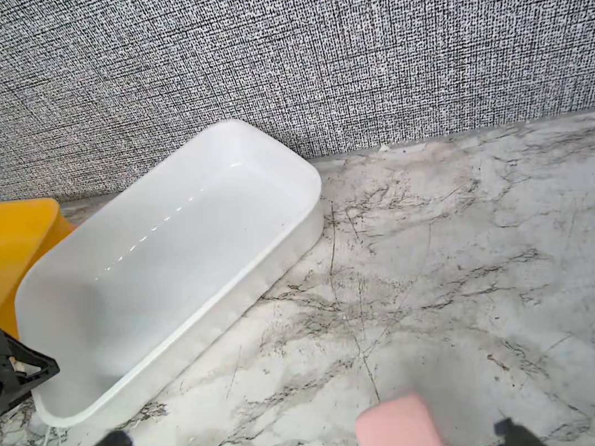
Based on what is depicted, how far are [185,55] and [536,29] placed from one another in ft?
1.395

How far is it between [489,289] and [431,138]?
245 mm

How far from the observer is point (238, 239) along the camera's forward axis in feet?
1.632

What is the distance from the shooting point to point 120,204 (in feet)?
1.694

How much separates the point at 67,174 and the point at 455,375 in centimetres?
69.9

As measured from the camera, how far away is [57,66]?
549 mm

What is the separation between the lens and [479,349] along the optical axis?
32.2cm

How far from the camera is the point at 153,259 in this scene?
0.537m

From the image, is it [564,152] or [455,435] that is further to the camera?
[564,152]

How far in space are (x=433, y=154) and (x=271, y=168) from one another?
0.697ft

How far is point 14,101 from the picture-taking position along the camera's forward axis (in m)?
0.602

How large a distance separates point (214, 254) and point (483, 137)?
375 millimetres

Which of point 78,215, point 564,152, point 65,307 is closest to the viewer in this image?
point 564,152

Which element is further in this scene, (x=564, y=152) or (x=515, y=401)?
(x=564, y=152)

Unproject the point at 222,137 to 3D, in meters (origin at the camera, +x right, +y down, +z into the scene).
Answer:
(-0.108, -0.115, 0.555)

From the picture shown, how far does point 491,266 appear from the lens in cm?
36.4

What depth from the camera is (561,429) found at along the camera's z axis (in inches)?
10.59

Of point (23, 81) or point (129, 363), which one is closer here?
point (129, 363)

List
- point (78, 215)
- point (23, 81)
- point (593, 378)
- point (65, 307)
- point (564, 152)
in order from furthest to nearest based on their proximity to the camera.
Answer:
point (78, 215), point (23, 81), point (65, 307), point (564, 152), point (593, 378)

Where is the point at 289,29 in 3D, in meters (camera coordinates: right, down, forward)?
(-0.009, -0.217, 0.464)

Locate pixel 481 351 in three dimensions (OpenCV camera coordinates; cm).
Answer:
(16.3, 10.7, 32.0)

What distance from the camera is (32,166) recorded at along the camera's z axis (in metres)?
0.697

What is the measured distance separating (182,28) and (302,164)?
224 mm
